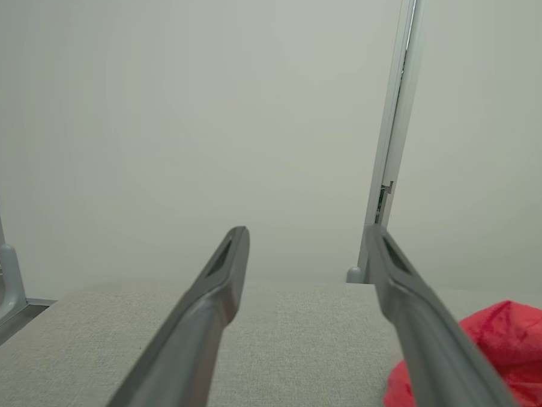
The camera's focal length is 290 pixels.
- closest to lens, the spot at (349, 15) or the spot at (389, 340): The spot at (389, 340)
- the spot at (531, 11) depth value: 62 cm
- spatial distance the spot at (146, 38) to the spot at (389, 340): 77 cm
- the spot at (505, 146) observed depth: 71 cm
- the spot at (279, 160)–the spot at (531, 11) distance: 71 cm
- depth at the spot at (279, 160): 76 cm
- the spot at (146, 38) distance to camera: 70 cm
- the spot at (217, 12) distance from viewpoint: 68 cm
